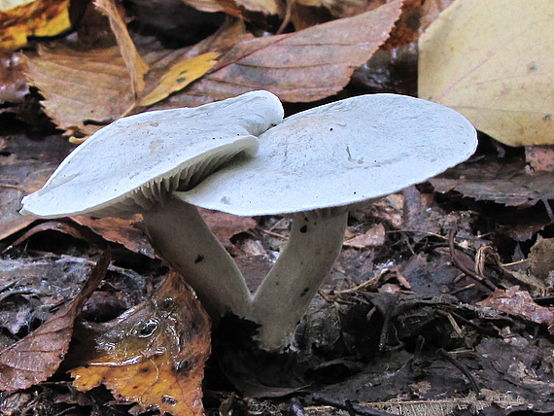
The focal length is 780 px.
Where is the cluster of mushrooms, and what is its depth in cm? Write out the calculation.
Location: (255, 184)
Edges: (21, 211), (472, 149)
Span in the image = sqrt((472 - 21)^2 + (211 - 149)^2) = 455 px
Physical span ≈ 7.7 cm
Distance from the camera = focal length * physical span / span in the image = 780 * 7.7 / 455 = 13.2 cm
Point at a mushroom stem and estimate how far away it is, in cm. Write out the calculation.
Location: (296, 275)
Edges: (260, 345), (328, 211)
Span in the image = sqrt((328 - 260)^2 + (345 - 211)^2) = 150 px
Physical span ≈ 2.8 cm
Distance from the camera = focal length * physical span / span in the image = 780 * 2.8 / 150 = 14.6 cm
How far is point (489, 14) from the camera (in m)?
0.21
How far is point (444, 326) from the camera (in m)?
0.15
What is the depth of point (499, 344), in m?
0.15
